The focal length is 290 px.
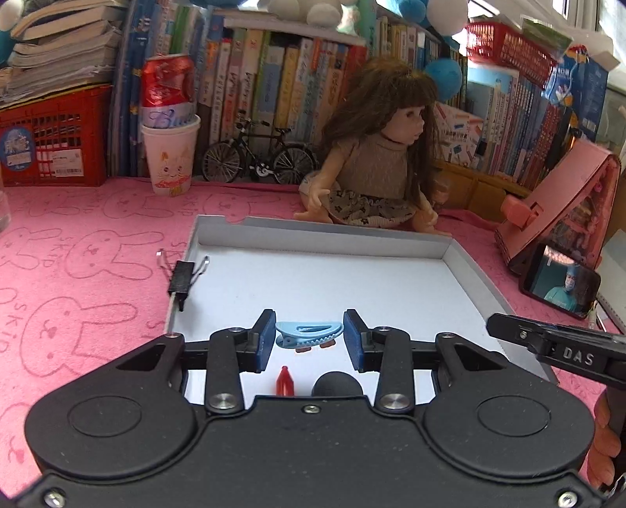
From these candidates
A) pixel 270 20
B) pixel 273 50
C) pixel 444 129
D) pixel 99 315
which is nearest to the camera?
pixel 99 315

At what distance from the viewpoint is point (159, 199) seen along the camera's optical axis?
0.340m

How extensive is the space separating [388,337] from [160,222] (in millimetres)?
288

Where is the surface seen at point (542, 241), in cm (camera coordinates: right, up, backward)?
(33.5, 0.7, -32.4)

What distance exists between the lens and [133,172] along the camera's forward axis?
369 millimetres

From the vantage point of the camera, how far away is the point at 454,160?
0.460 meters

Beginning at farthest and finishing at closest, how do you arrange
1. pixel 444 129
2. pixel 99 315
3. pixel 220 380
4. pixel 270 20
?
pixel 444 129 → pixel 270 20 → pixel 99 315 → pixel 220 380

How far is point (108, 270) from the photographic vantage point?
0.720ft

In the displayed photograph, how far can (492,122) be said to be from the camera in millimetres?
431

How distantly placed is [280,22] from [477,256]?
0.451 meters

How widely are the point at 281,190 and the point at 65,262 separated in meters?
0.300

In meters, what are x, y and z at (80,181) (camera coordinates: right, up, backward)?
(-0.348, 0.098, -0.329)

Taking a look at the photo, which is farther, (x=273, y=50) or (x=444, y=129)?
(x=444, y=129)

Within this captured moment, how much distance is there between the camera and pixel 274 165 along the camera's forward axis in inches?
16.61

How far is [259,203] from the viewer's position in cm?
38.2

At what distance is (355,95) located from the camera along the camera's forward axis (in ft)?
0.991

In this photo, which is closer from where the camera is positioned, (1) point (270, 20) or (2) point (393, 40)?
(1) point (270, 20)

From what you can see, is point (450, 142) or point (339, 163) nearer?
point (339, 163)

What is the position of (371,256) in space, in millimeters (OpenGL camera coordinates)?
(67, -11, -323)

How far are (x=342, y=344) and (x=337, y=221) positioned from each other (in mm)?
195

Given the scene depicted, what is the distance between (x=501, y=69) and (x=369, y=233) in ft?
1.556

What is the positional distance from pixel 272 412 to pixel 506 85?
0.614 meters

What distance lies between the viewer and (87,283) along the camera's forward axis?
200 millimetres
